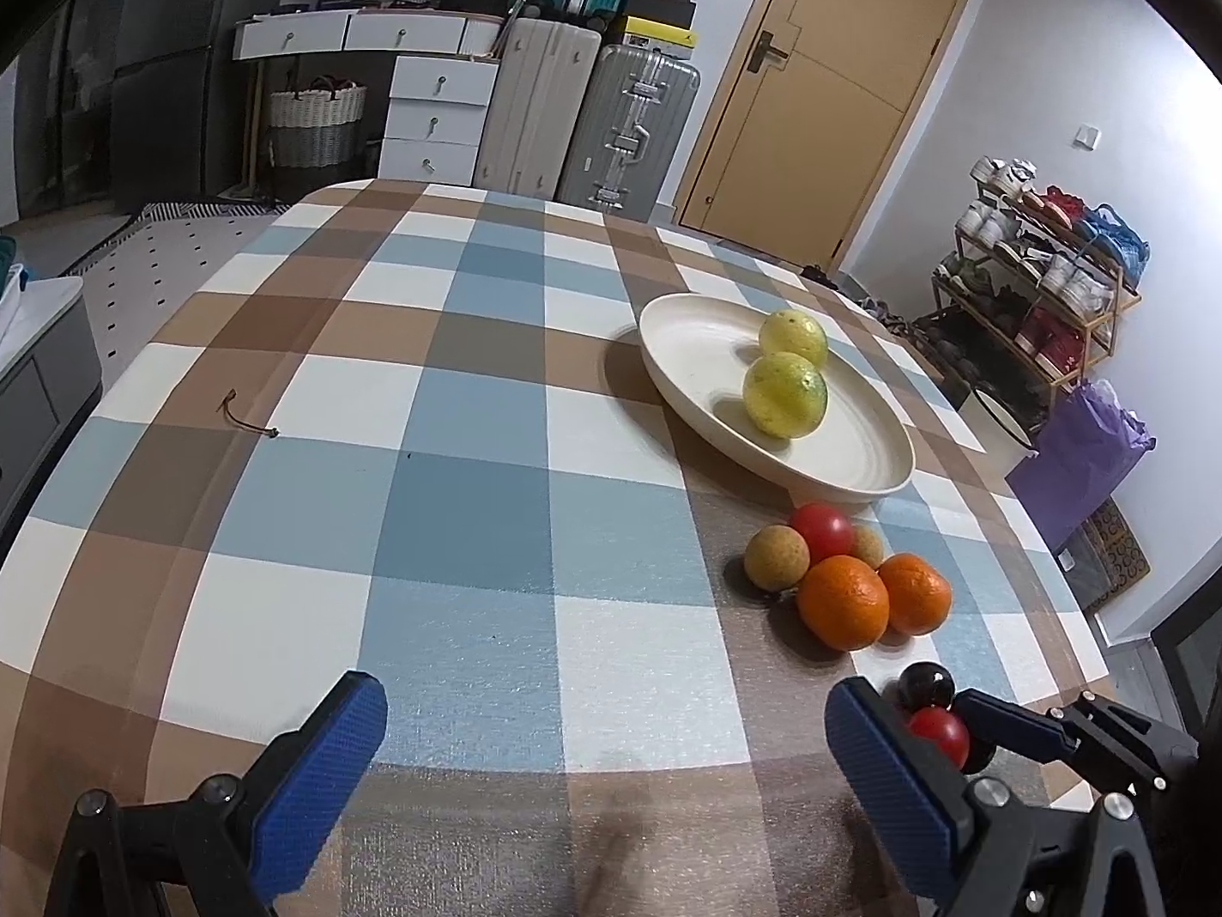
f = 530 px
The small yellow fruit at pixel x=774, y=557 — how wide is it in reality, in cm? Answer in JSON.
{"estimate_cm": 2.8}
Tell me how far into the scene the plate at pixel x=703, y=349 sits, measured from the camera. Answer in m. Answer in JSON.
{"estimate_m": 0.346}
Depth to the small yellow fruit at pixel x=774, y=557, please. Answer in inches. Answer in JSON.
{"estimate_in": 8.1}
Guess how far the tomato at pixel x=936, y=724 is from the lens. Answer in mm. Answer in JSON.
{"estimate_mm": 168}
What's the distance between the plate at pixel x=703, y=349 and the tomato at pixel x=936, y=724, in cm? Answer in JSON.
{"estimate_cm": 27.5}
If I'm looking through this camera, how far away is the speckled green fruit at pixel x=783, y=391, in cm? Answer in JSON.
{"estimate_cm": 26.4}
